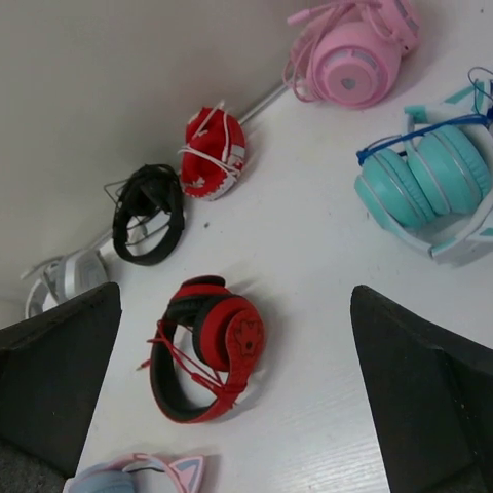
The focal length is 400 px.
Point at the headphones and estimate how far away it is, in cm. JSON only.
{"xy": [225, 323], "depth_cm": 44.6}
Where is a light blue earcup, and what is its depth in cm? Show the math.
Position in the image: (387, 187)
Endpoints: (369, 158), (413, 228)
Apparent size = √((413 - 369)² + (228 - 158)²) = 83 px
Real size ≈ 8.2 cm
Depth = focal length · real size / apparent size = 400 · 8.2 / 83 = 39.5 cm
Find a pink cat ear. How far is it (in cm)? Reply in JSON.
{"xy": [189, 467], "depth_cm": 46.5}
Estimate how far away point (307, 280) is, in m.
0.486
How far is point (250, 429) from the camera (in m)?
0.459
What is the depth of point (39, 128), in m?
0.664
